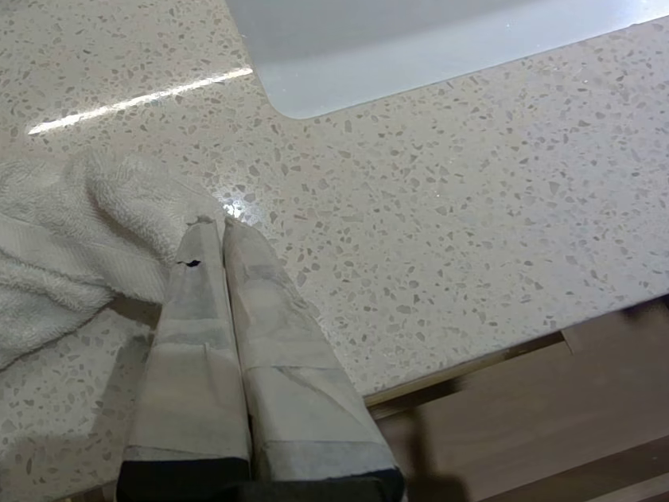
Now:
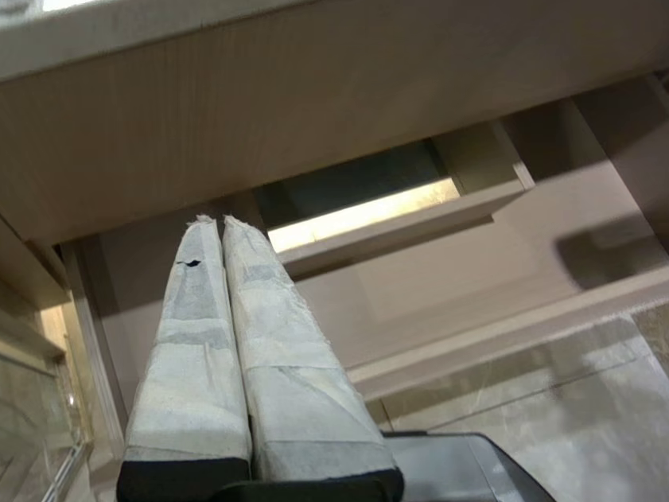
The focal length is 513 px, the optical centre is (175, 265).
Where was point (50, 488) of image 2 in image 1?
out of view
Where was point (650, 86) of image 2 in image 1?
out of view
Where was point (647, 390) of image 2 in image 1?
out of view
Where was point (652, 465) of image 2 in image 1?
out of view
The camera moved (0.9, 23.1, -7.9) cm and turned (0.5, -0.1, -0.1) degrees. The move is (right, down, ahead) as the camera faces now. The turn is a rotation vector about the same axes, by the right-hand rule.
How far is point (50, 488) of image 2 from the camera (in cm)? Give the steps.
Match in image 1: out of view, so can't triangulate
Depth ~ 95.4 cm
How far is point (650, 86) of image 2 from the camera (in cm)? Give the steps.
Match in image 1: out of view, so can't triangulate
Depth ~ 78.5 cm
